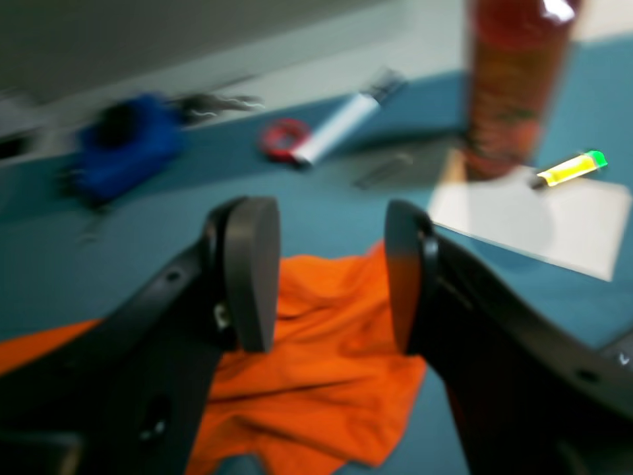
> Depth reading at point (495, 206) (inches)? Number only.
12.0
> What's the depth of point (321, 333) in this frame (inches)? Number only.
11.5
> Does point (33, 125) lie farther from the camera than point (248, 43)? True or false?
true
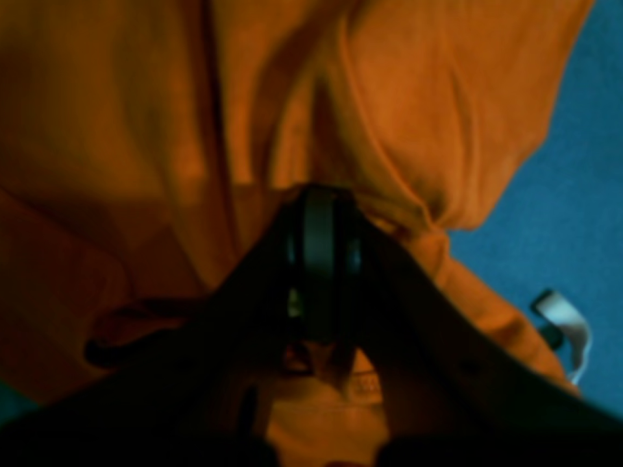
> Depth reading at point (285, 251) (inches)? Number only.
3.6
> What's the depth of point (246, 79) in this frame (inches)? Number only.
4.4
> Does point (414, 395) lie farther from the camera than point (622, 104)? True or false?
false
